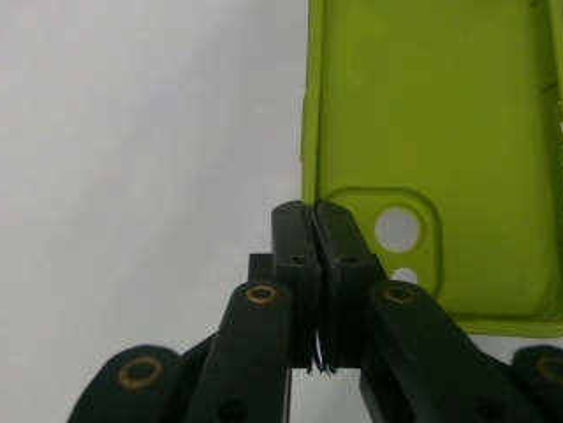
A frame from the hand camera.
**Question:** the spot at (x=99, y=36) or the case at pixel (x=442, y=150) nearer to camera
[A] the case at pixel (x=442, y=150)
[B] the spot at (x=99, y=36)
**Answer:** [A]

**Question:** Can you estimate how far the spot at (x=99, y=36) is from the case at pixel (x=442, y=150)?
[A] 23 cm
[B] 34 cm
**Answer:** [A]

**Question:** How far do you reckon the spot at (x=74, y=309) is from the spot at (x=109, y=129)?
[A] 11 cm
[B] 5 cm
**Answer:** [A]

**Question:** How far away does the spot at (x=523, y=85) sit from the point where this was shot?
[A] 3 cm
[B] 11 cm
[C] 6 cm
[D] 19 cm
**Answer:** [B]

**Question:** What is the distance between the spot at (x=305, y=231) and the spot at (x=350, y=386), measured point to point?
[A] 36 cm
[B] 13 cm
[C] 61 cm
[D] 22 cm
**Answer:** [B]

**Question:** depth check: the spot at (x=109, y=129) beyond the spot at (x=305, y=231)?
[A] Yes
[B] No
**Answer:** [A]

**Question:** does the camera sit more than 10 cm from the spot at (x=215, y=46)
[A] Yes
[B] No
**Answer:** [A]

